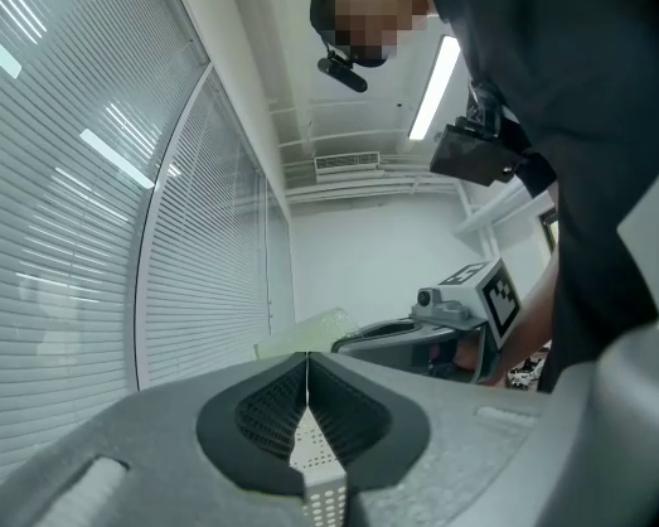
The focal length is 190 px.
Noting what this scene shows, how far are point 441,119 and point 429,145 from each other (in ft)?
1.567

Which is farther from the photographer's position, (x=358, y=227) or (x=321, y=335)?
(x=358, y=227)

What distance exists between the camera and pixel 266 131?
164.7cm

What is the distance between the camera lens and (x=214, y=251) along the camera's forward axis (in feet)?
2.545

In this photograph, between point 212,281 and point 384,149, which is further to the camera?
point 384,149

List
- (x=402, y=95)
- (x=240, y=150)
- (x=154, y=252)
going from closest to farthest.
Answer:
(x=154, y=252)
(x=240, y=150)
(x=402, y=95)

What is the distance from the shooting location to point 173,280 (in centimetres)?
49.5

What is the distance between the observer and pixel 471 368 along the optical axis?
144 mm

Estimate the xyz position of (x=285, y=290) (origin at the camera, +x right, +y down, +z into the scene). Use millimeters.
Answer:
(-503, 313, 2117)

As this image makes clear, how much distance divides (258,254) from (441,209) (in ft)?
10.072

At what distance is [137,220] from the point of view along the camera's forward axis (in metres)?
0.362

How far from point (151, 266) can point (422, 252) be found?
310.2 cm

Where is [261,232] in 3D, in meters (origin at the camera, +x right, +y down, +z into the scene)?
(-0.554, -0.254, 1.475)

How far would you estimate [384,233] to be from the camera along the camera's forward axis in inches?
113.37

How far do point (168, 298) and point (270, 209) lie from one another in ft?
4.770

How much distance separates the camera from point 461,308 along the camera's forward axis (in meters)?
0.166

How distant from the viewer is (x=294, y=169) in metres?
2.658
